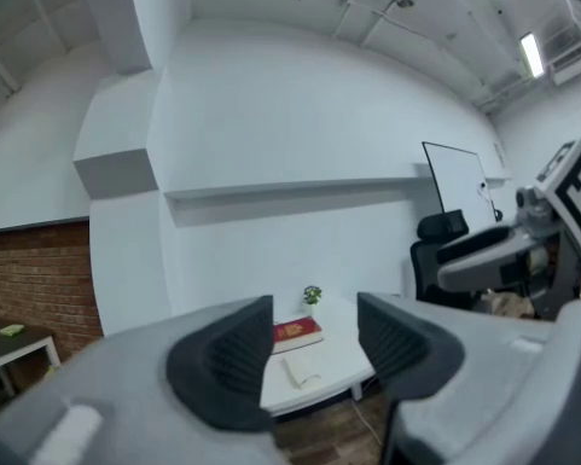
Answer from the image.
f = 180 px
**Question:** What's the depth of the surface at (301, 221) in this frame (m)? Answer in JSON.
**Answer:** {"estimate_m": 1.051}

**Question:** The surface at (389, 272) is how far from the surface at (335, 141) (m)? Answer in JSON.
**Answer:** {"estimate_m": 0.958}

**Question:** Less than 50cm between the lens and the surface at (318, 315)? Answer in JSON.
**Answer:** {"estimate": false}

